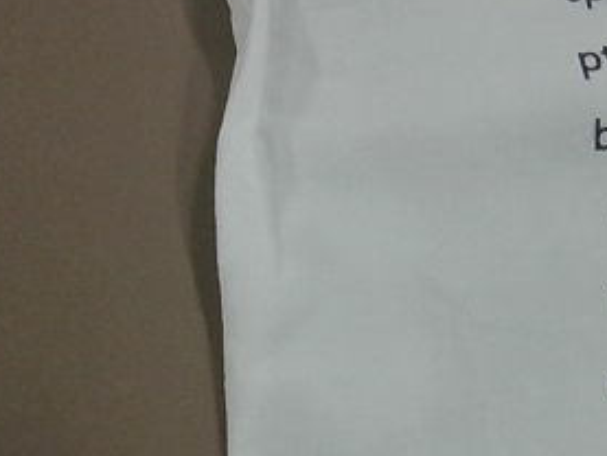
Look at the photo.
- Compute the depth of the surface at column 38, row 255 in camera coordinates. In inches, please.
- 10.0 inches
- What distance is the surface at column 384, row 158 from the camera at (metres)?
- 0.273 metres
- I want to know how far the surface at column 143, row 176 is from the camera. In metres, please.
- 0.262 metres
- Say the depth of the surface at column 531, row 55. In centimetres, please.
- 28.7 centimetres
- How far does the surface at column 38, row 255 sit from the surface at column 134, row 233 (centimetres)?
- 2.4 centimetres
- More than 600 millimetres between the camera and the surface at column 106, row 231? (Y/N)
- N
